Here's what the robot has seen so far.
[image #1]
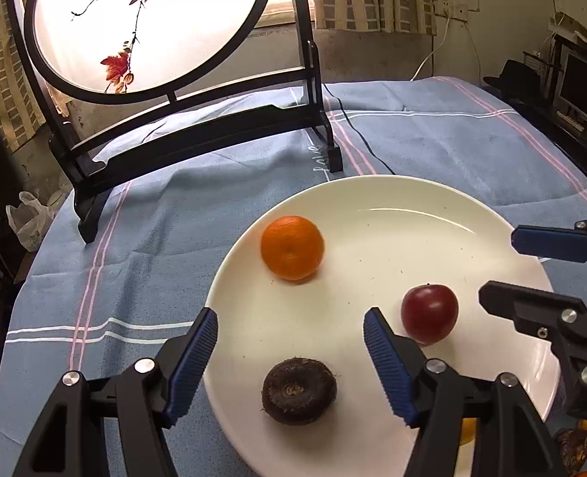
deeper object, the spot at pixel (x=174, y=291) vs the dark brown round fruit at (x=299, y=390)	spot at pixel (x=174, y=291)
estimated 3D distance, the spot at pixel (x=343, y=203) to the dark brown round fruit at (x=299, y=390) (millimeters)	157
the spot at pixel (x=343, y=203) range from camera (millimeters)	231
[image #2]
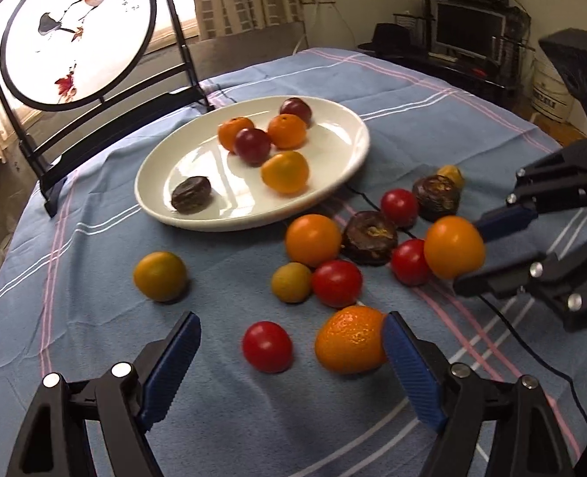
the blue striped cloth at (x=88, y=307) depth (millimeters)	184
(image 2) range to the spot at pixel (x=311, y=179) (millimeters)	251
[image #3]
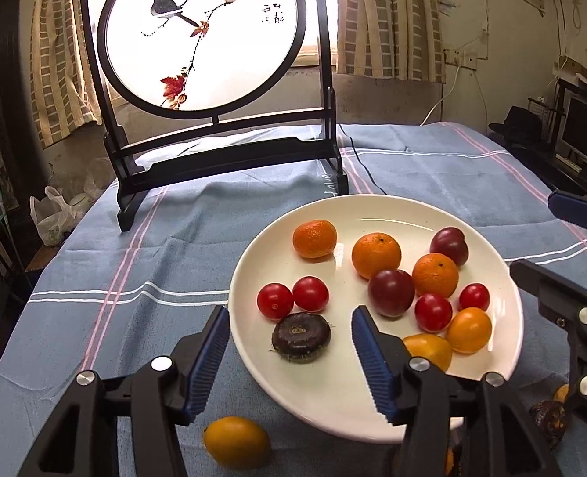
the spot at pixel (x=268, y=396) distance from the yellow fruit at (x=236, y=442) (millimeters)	54
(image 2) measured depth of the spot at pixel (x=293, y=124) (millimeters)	276
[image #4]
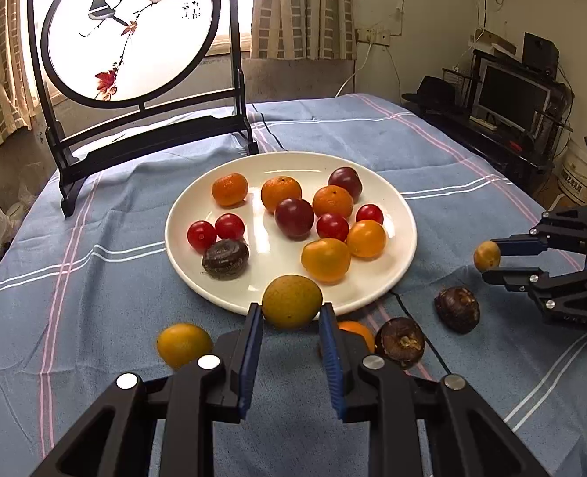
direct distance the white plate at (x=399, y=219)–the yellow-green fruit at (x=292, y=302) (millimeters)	204
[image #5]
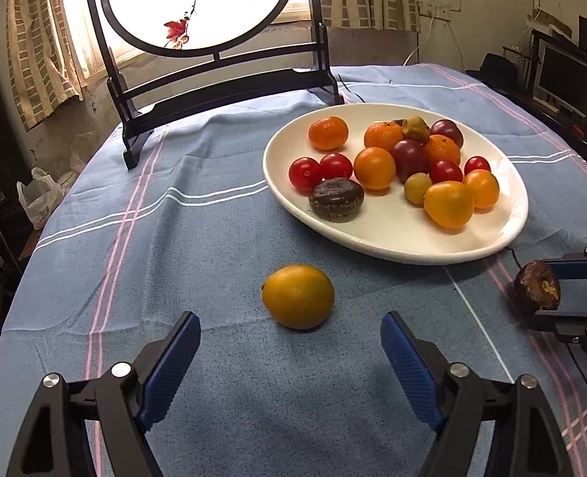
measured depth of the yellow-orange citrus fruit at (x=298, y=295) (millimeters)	143
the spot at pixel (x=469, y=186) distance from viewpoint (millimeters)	192
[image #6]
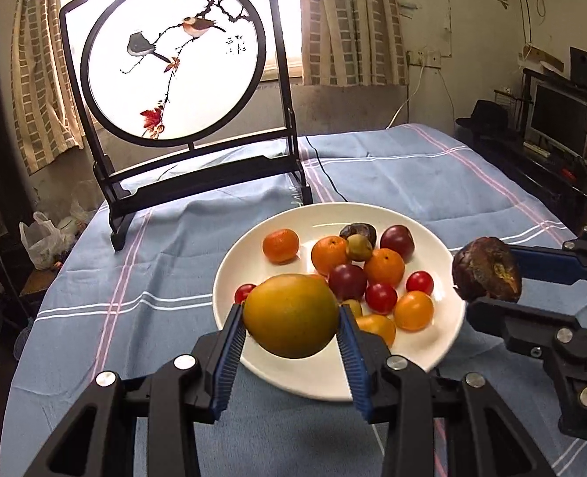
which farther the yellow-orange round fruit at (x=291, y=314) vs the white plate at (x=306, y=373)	white plate
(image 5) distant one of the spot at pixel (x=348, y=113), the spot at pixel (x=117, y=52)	spot at pixel (x=117, y=52)
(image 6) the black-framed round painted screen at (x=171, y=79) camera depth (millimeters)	333
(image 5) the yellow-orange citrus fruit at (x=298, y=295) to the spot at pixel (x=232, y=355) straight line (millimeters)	56
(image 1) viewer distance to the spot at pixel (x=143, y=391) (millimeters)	60
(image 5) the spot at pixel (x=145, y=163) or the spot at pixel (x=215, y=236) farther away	spot at pixel (x=145, y=163)
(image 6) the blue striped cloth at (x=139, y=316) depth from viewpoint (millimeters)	261
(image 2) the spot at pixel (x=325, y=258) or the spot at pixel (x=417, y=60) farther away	spot at pixel (x=417, y=60)
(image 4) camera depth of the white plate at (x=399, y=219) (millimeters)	274
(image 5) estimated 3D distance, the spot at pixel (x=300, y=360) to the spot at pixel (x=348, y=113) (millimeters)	287
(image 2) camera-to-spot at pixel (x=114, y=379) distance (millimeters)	60
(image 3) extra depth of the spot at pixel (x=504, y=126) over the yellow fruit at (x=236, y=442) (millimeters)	755
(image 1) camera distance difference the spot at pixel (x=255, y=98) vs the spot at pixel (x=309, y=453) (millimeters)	355
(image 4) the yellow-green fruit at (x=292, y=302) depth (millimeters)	111
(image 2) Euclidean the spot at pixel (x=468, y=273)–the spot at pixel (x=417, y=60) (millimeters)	1216
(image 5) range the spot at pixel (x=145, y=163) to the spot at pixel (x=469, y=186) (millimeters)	398
